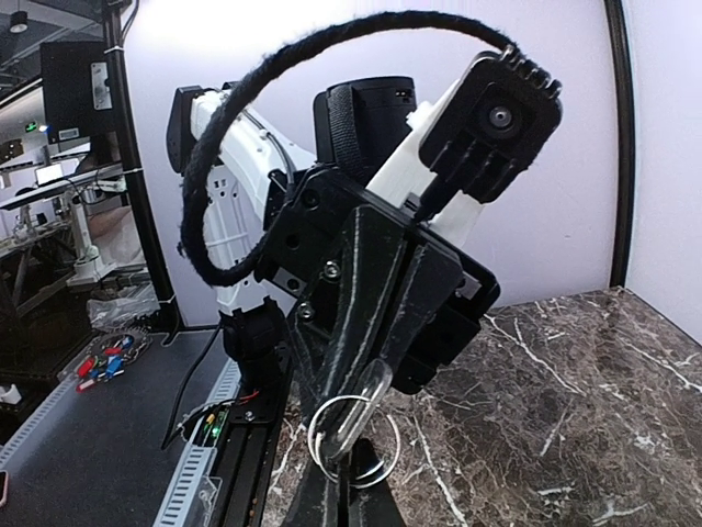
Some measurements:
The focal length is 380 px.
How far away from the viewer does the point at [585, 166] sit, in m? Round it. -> 0.65 metres
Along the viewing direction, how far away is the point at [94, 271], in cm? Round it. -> 111 centimetres
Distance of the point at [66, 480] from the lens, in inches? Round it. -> 15 inches
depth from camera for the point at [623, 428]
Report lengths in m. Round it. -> 0.35 metres
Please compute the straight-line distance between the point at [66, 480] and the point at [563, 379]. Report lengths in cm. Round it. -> 73 centimetres
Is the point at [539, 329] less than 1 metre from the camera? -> yes
